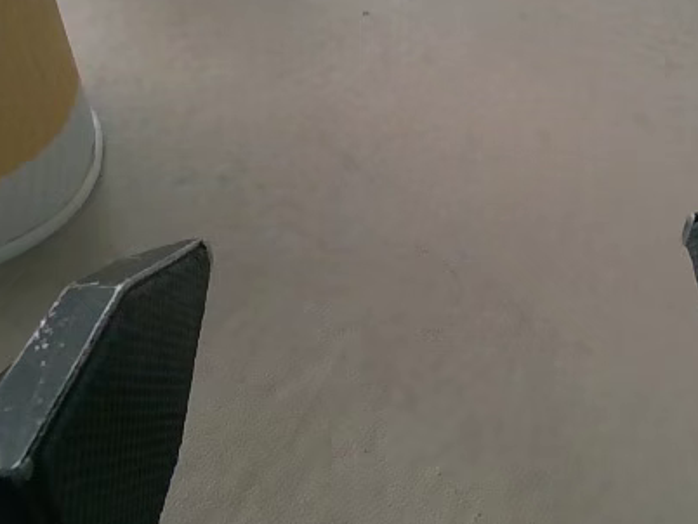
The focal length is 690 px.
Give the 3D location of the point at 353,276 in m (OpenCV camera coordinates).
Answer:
(0.001, 0.003, 0.155)

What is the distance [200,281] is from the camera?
0.104m

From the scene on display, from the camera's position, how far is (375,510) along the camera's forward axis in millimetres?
125

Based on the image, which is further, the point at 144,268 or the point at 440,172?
the point at 440,172

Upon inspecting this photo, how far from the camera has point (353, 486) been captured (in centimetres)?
12.7

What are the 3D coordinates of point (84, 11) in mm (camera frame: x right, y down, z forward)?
(-75, -71, 193)

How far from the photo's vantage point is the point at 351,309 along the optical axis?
15.0cm

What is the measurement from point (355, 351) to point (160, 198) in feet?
0.188

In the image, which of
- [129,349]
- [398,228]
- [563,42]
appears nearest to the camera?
[129,349]

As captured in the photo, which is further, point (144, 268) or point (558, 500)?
point (558, 500)

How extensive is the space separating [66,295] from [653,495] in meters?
0.116

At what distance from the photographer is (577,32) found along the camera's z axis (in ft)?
0.760

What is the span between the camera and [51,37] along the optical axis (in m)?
0.139

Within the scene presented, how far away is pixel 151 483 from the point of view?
0.265 feet

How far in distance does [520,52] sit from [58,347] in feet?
0.615

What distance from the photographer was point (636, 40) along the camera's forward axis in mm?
236

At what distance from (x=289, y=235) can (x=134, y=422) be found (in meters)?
0.087

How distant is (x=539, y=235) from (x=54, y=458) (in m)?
0.135

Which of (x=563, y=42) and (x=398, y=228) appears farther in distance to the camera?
(x=563, y=42)

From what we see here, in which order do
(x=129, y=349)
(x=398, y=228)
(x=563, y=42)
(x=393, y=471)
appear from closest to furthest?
(x=129, y=349) → (x=393, y=471) → (x=398, y=228) → (x=563, y=42)

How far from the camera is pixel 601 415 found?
14.3 cm

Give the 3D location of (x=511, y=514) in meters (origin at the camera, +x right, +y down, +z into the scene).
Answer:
(0.030, 0.047, 0.128)

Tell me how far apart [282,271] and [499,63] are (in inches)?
4.26
